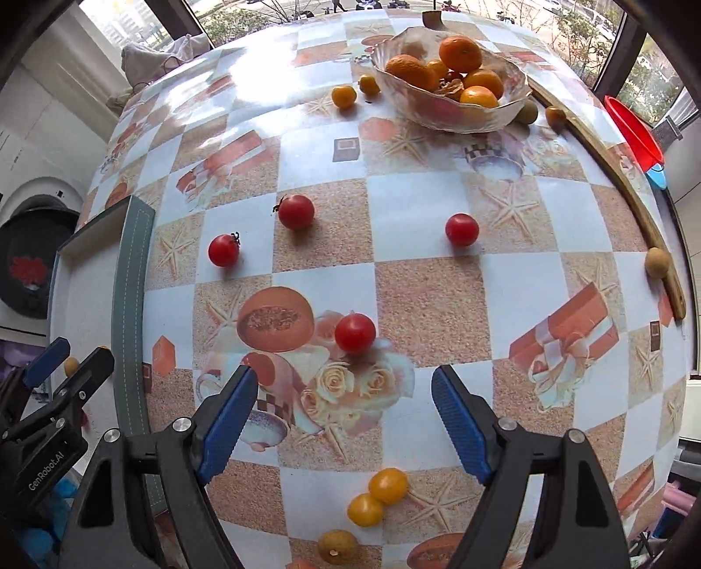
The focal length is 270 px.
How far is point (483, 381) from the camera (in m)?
0.135
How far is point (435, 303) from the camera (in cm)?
14.9
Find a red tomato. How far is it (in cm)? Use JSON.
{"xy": [355, 333], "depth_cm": 13.4}
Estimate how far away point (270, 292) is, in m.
0.168
